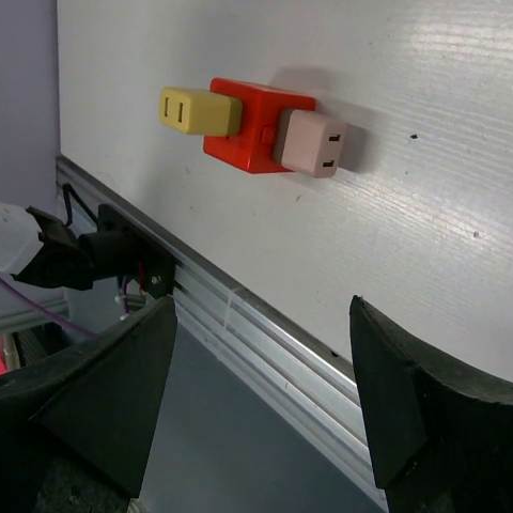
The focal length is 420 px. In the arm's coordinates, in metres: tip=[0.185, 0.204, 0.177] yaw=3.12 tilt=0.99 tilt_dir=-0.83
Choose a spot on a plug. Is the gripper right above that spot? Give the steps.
Plug: pixel (192, 111)
Going straight down, the gripper lands at: (464, 242)
Error right in the picture ≈ -0.138 m
Error up in the picture ≈ 0.081 m
Picture right, in the arm's axes = (cos(yaw), sin(yaw)) = (cos(3.12), sin(3.12)) = (-1.000, 0.022)
Picture up, in the arm's axes = (-sin(yaw), cos(yaw)) = (-0.022, -1.000)
Move = error right × picture right + error up × picture up = -0.138 × (-1.000, 0.022) + 0.081 × (-0.022, -1.000) = (0.136, -0.084) m
New position = tip + move = (0.185, 0.204) + (0.136, -0.084) = (0.321, 0.120) m
Distance to move = √(0.136² + (-0.084)²) = 0.160 m
Lined up (within 0.02 m)? 0.160 ≥ 0.02, so no
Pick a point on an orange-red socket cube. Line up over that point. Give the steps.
Orange-red socket cube: pixel (247, 150)
Going straight down, the gripper lands at: (464, 242)
Error right in the picture ≈ -0.134 m
Error up in the picture ≈ 0.056 m
Picture right, in the arm's axes = (cos(yaw), sin(yaw)) = (cos(3.12), sin(3.12)) = (-1.000, 0.022)
Picture up, in the arm's axes = (-sin(yaw), cos(yaw)) = (-0.022, -1.000)
Move = error right × picture right + error up × picture up = -0.134 × (-1.000, 0.022) + 0.056 × (-0.022, -1.000) = (0.133, -0.059) m
New position = tip + move = (0.185, 0.204) + (0.133, -0.059) = (0.318, 0.145) m
Distance to move = √(0.133² + (-0.059)²) = 0.145 m
Lined up before moving (within 0.02 m)? 0.145 ≥ 0.02, so no
